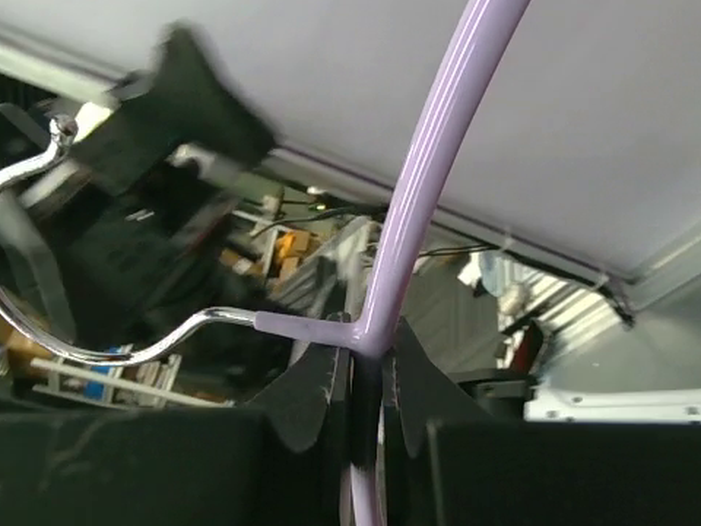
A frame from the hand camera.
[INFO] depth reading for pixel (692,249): 0.66 metres
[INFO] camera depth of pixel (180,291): 0.28 metres
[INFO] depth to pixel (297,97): 0.59 metres
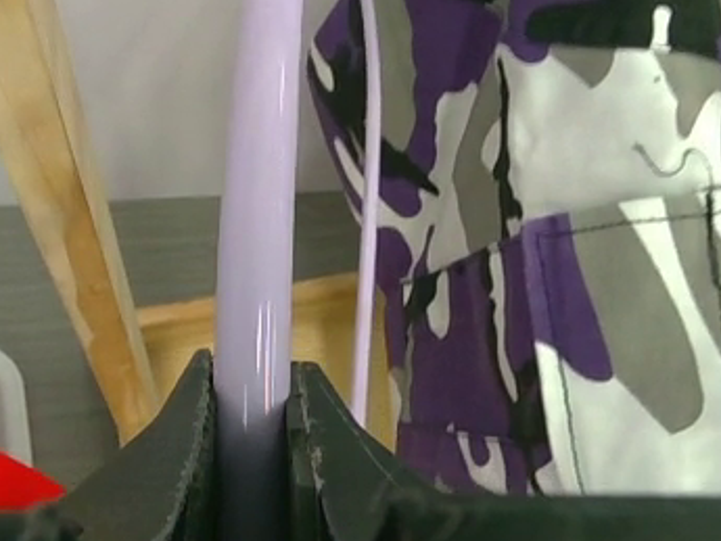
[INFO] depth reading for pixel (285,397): 0.12 metres
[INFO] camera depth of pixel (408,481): 0.09 metres
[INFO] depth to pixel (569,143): 0.28 metres
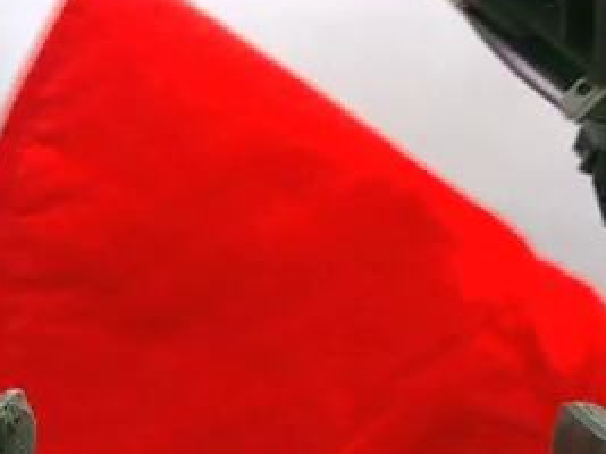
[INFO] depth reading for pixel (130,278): 0.33 metres
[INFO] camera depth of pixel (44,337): 0.33 metres
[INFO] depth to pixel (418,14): 0.88 metres
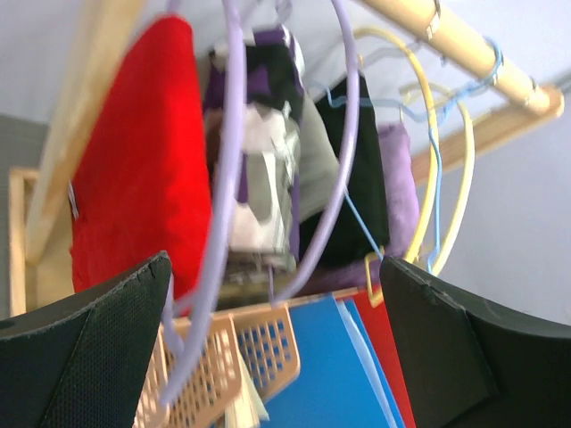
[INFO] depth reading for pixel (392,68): 0.63 metres
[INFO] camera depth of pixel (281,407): 0.52 metres
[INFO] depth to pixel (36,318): 0.08 metres
